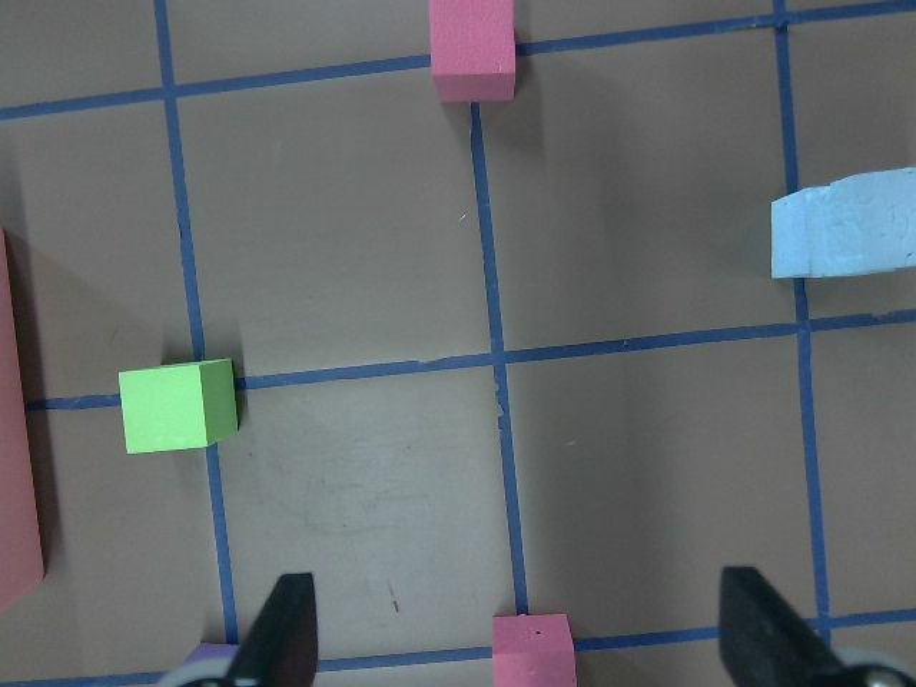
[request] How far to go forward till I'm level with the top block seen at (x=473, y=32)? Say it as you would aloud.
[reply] thirty-three centimetres
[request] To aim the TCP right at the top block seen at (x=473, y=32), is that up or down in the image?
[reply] up
